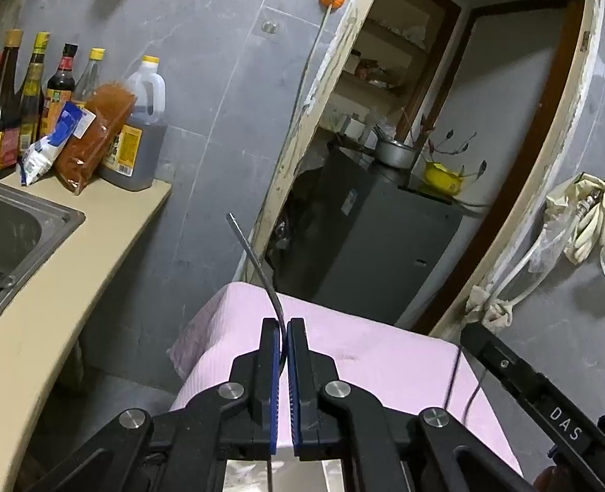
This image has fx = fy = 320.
which is nearer, the beige counter at [28, 350] or the point at [198, 9]
Tell me briefly.
Answer:
The beige counter at [28, 350] is closest.
From the camera, how far is the point at [465, 31]? Tell me briefly.
Answer:
Depth: 144 cm.
Say whether the point at [316, 292] is located less than 300 cm from the camera that shot this.
Answer:
Yes
What's the camera depth reading for the point at [108, 33]? Tell me briefly.
Answer:
About 45 cm.
Please report the distance between the lens and the point at [102, 62]. Tell me briefly.
Answer:
47 cm.
How far does the camera sit from the point at [298, 432]? Tell me briefly.
Answer:
7 cm.
Camera distance of the point at [181, 77]? Tell me briefly.
Answer:
It's 53 cm away.
